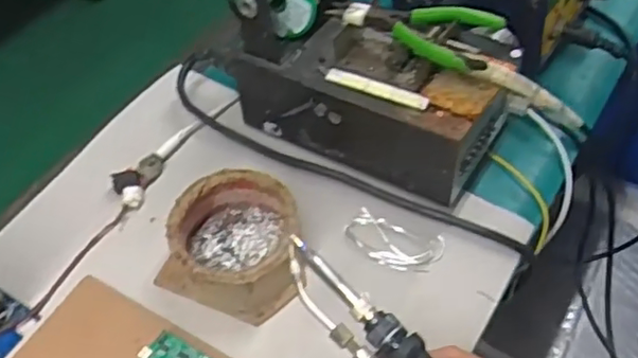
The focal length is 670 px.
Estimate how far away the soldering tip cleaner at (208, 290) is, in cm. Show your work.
Edges: (247, 169), (247, 323)
Real size ≈ 10.3 cm
Apparent size = 323 - 169 = 154 px
Distance = focal length * real size / apparent size = 670 * 10.3 / 154 = 44.8 cm
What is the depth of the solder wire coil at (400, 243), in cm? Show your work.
Edges: (346, 226), (438, 260)
Real size ≈ 6.6 cm
Apparent size = sqrt((438 - 346)^2 + (260 - 226)^2) = 98 px
Distance = focal length * real size / apparent size = 670 * 6.6 / 98 = 45.1 cm
